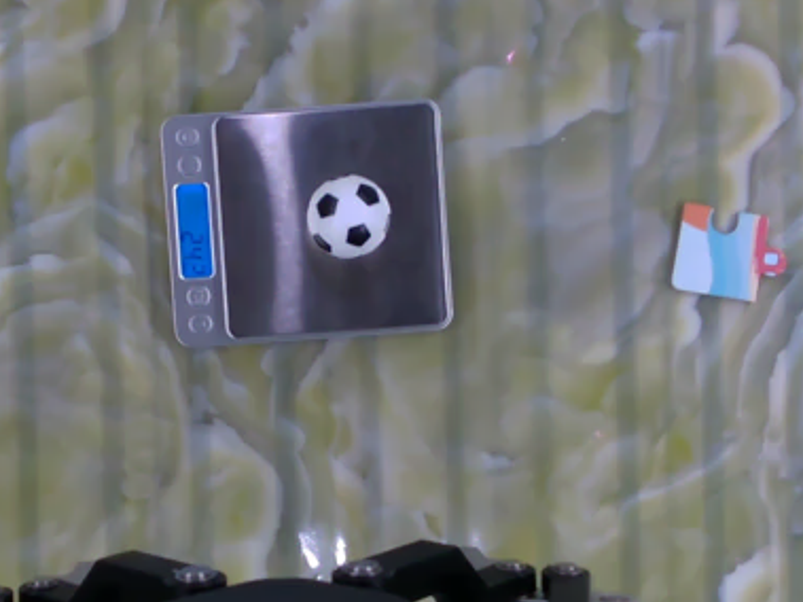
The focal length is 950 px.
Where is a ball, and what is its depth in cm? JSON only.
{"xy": [350, 206], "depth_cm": 40.4}
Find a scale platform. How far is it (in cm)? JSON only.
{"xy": [304, 189], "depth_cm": 44.2}
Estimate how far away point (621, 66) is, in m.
0.456
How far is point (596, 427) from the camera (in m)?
0.459
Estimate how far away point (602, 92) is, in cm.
45.6
